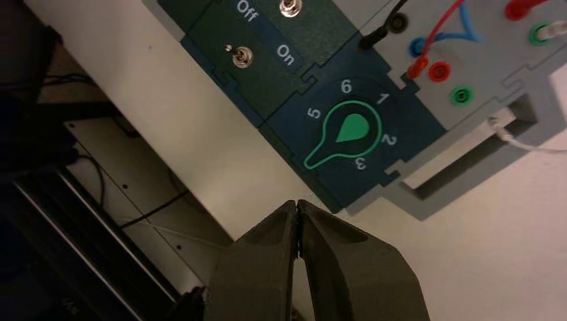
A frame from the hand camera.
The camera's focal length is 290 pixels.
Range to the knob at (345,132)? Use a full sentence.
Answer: The knob at (345,132) has a depth from the camera of 21 cm.
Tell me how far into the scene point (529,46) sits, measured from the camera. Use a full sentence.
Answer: From the lens, point (529,46) is about 19 cm away.
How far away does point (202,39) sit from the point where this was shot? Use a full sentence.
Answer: From the viewpoint of this photo, point (202,39) is 24 cm away.
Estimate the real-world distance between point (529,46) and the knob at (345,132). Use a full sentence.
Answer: In the real scene, point (529,46) and the knob at (345,132) are separated by 13 cm, point to point.
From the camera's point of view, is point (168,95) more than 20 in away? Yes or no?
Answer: no
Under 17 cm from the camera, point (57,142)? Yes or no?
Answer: no
